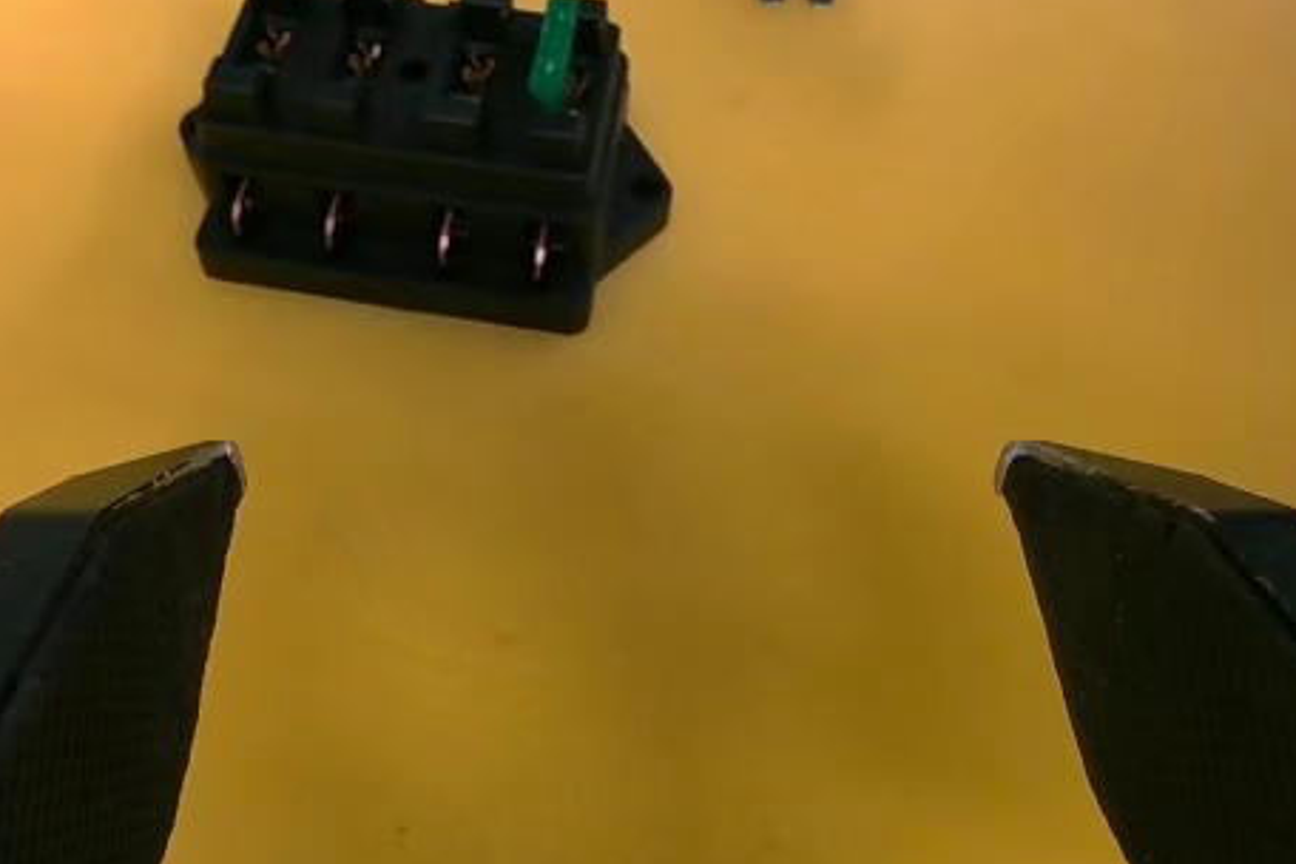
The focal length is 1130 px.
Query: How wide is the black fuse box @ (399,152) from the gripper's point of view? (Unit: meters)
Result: 0.05
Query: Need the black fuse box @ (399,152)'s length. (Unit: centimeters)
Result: 8
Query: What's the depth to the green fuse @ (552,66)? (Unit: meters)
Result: 0.16
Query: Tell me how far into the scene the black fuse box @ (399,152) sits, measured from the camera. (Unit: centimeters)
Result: 16
